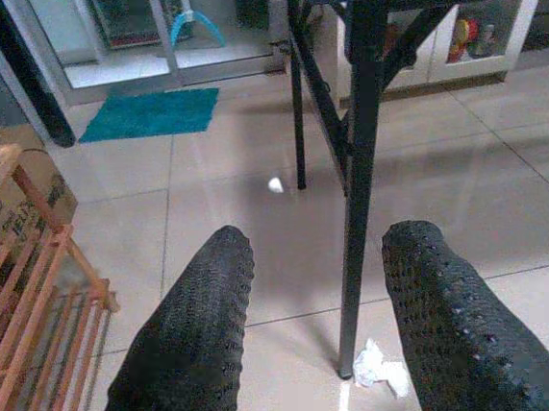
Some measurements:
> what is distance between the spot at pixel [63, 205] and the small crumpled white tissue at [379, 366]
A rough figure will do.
36 inches
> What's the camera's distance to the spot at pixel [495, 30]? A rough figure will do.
54 inches
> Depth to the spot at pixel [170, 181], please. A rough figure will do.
48 inches
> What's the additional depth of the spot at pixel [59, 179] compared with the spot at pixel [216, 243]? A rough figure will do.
40 inches
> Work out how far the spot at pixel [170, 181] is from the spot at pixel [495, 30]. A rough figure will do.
49 inches
